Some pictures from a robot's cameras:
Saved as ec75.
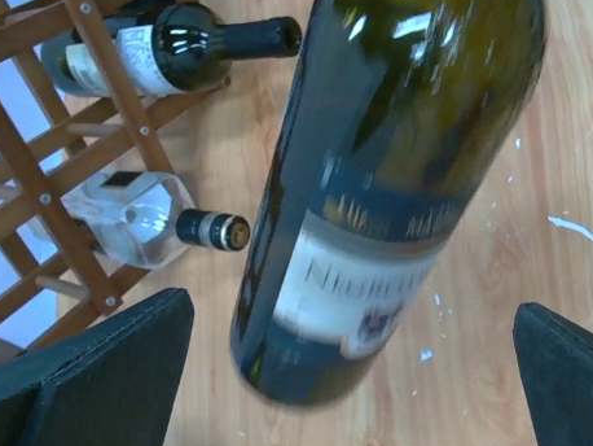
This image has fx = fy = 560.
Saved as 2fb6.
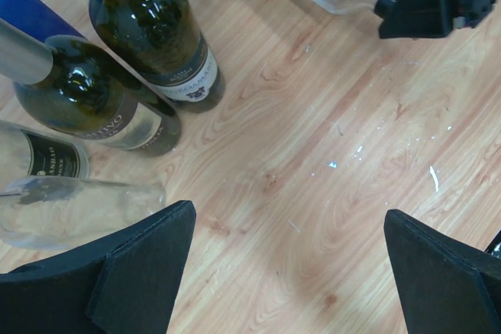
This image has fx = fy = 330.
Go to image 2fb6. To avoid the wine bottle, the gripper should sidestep right.
